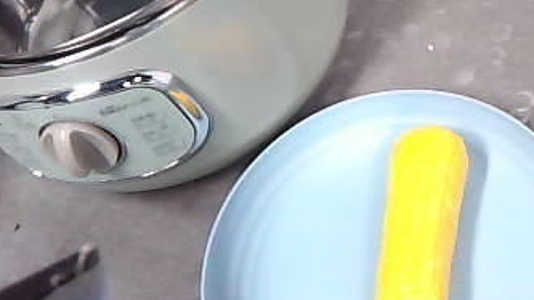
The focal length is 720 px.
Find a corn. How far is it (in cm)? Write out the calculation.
Position in the image: (432, 161)
Opposite edges: (382, 249), (450, 259)
Apparent size = √((450 − 382)² + (259 − 249)²) = 69 px
Actual size ≈ 3.4 cm
Distance from the camera = focal length × actual size ÷ apparent size = 720 × 3.4 ÷ 69 = 35.5 cm
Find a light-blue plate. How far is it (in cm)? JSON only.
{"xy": [292, 254], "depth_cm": 39.8}
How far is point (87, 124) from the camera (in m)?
0.362
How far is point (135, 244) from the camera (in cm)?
43.4
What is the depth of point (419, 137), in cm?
38.6
